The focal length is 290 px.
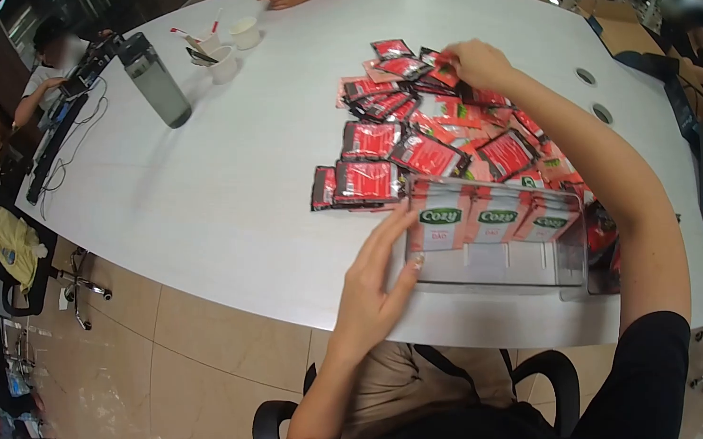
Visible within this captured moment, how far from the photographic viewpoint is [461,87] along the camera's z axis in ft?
1.357

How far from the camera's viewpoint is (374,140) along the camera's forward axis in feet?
1.264

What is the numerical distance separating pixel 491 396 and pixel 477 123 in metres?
0.456

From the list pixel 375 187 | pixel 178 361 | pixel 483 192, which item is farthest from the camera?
pixel 178 361

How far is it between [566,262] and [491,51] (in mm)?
297

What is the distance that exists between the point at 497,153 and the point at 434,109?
0.411 feet

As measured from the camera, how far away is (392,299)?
25.5cm

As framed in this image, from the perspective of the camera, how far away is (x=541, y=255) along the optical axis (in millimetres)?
312

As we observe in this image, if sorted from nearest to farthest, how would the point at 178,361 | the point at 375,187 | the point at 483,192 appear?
the point at 483,192 → the point at 375,187 → the point at 178,361

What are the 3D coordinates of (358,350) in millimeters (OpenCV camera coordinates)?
(5, 132, 271)

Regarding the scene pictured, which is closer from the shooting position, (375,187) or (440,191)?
(440,191)

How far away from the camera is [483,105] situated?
0.402 metres

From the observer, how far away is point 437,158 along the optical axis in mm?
358

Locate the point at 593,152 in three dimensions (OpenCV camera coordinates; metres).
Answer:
(0.220, -0.062, 0.192)

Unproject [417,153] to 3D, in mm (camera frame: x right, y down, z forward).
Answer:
(84, -86, 363)

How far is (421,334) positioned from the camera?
0.984ft

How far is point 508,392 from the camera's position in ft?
1.369

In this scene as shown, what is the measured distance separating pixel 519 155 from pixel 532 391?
990mm

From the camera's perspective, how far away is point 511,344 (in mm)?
279

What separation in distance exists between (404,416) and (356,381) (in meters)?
0.096

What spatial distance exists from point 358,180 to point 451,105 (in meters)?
0.201

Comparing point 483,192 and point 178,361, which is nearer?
point 483,192
